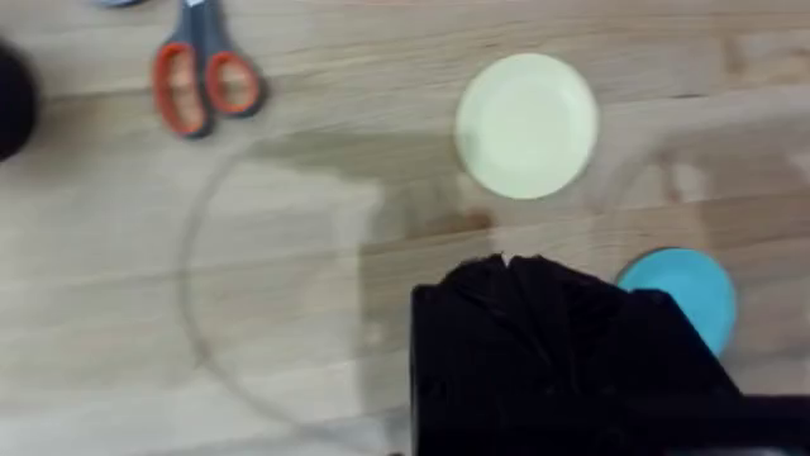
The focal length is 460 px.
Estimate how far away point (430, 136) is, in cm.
37.2
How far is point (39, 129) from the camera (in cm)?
34.4
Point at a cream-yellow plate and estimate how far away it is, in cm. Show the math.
Position in the image: (527, 115)
Edges: (527, 53), (527, 198)
Size in pixels = 198 - 53 = 145 px
True size: about 11.6 cm
Distance from the camera = focal length * true size / size in pixels = 460 * 11.6 / 145 = 36.8 cm
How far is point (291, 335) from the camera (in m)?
0.372
